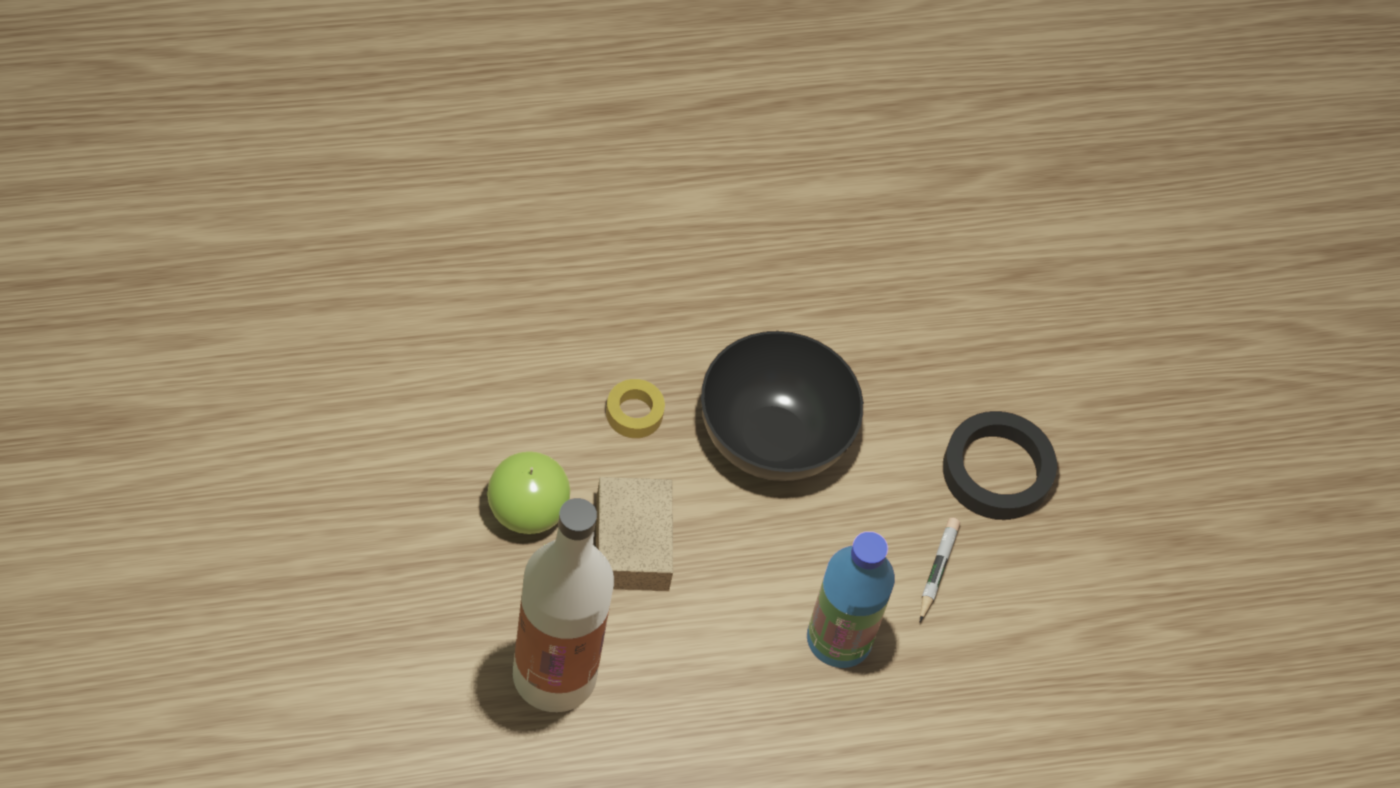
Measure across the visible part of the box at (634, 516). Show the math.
Real size: about 10.4 cm
Edge pixels: (634, 478), (634, 589)
Size in the image = 589 - 478 = 111 px
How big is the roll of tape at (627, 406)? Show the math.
Real size: about 5.3 cm
Edge pixels: (607, 403), (663, 413)
Size in the image = sqrt((663 - 607)^2 + (413 - 403)^2) = 57 px
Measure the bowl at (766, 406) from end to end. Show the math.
Real size: about 15.3 cm
Edge pixels: (701, 406), (863, 406)
Size in the image = 863 - 701 = 162 px
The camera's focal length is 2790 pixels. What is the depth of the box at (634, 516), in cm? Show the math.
Depth = focal length * real size / size in the image = 2790 * 10.4 / 111 = 261.4 cm
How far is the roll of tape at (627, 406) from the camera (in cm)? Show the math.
Depth = focal length * real size / size in the image = 2790 * 5.3 / 57 = 259.4 cm
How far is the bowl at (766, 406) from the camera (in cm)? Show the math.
Depth = focal length * real size / size in the image = 2790 * 15.3 / 162 = 263.5 cm
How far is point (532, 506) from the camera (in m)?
2.519
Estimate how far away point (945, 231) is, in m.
2.798
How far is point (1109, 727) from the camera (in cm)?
253.3
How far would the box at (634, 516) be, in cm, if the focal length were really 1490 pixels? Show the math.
Depth = focal length * real size / size in the image = 1490 * 10.4 / 111 = 139.6 cm
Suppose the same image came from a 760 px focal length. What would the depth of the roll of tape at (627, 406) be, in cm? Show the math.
Depth = focal length * real size / size in the image = 760 * 5.3 / 57 = 70.7 cm
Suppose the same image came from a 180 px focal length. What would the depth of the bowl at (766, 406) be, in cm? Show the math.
Depth = focal length * real size / size in the image = 180 * 15.3 / 162 = 17.0 cm
